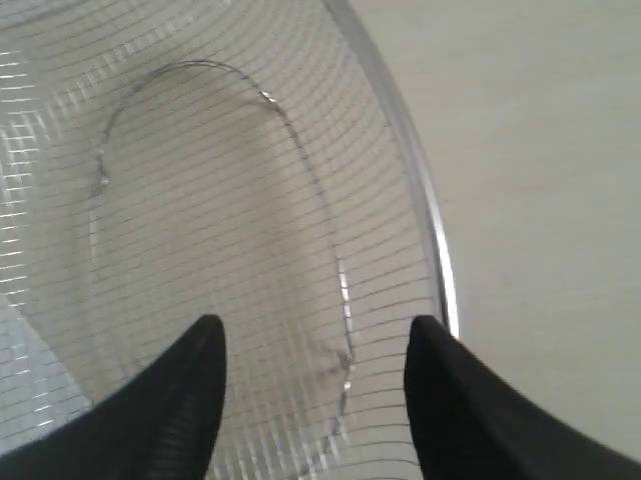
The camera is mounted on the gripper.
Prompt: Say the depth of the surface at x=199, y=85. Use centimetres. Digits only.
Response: 26.0

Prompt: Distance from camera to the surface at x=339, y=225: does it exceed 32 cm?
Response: no

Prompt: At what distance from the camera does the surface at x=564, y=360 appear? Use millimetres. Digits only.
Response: 195

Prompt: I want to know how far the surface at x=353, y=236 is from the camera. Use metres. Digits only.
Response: 0.225

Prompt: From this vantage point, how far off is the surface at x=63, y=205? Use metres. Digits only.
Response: 0.275

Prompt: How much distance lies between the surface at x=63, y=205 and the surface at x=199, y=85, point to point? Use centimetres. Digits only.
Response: 10.1

